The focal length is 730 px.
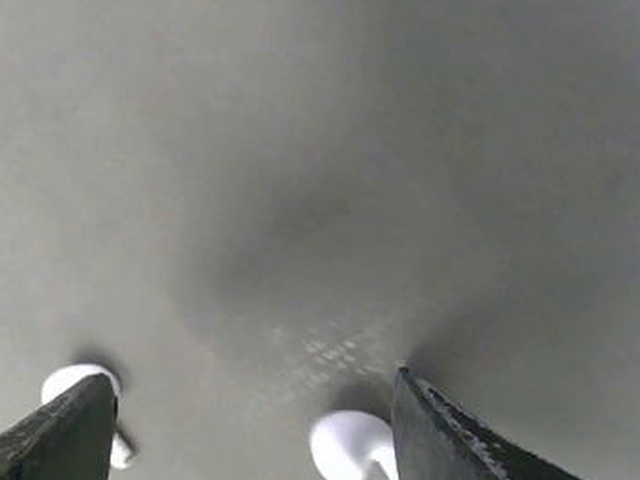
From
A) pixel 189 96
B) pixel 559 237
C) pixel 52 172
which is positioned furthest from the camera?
pixel 52 172

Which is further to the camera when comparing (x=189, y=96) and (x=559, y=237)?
(x=189, y=96)

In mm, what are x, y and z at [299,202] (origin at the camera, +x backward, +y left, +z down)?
(-146, 4, -7)

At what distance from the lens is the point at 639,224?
12.2 centimetres

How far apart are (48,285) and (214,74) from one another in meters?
0.077

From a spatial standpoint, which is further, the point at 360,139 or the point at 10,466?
the point at 360,139

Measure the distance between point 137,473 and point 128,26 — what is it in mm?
117

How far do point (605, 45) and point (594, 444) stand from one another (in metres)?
0.072

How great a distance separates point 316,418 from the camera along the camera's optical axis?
0.162 metres

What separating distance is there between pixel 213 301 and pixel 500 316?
2.51 inches

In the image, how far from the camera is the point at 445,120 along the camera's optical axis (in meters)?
0.130

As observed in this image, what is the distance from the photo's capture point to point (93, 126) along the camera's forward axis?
0.161 metres

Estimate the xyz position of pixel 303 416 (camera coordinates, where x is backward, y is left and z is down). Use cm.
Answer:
(-16.3, 0.4, 4.0)

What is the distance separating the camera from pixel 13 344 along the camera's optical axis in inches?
7.74

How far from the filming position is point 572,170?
12.4cm

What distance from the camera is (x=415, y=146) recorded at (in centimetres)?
13.3

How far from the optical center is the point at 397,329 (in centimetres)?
14.6

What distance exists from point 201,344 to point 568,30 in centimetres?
10.2

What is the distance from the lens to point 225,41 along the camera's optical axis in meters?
0.142

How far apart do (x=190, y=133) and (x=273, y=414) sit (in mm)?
67

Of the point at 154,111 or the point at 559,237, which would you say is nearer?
the point at 559,237

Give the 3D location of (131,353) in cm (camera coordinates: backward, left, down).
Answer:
(-17.9, 4.8, 2.9)

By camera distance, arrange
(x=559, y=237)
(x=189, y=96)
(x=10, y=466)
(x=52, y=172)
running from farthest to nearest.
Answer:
1. (x=52, y=172)
2. (x=189, y=96)
3. (x=559, y=237)
4. (x=10, y=466)
